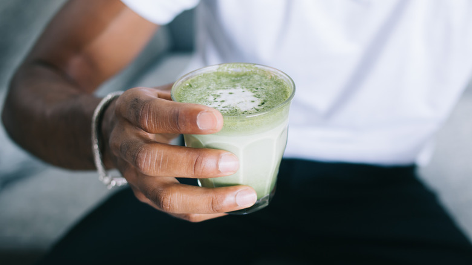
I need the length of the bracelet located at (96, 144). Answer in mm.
74 mm

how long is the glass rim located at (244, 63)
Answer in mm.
80 mm

